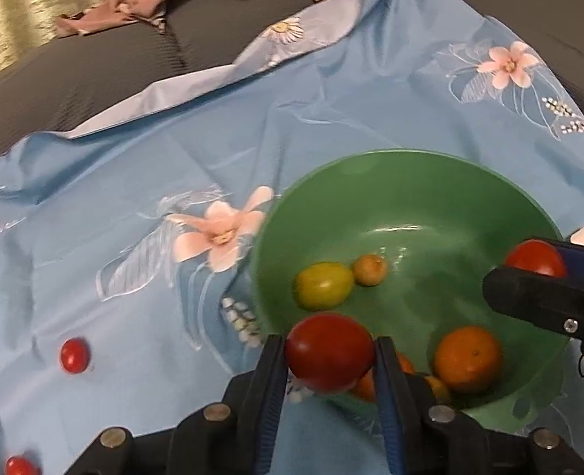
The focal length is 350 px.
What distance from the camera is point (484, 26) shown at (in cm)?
51.2

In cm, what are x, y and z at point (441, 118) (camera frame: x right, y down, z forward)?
(21.3, -17.6, 45.7)

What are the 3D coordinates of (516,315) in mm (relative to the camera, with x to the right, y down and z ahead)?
(79, 27, 104)

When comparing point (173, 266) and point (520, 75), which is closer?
point (173, 266)

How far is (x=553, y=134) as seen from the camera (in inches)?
16.00

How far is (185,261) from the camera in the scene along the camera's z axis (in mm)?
274

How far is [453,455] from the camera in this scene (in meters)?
0.057

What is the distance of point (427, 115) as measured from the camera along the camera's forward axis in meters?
0.462

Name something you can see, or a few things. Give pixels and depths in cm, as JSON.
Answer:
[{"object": "red tomato", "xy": [329, 353], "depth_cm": 10.4}, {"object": "cloth", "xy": [115, 182], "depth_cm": 41.9}, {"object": "bowl", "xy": [447, 182], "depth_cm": 26.3}, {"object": "yellow-green fruit", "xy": [325, 285], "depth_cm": 24.8}]

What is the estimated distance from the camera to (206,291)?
0.825 feet

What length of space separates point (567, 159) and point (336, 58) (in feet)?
1.262

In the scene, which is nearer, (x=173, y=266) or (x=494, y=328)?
(x=494, y=328)

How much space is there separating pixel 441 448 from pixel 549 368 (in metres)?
0.122

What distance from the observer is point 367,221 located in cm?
29.0

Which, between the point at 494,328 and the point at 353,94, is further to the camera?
the point at 353,94

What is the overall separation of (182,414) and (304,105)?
0.401 meters

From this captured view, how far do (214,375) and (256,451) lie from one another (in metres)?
0.184

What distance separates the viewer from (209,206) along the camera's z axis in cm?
34.2
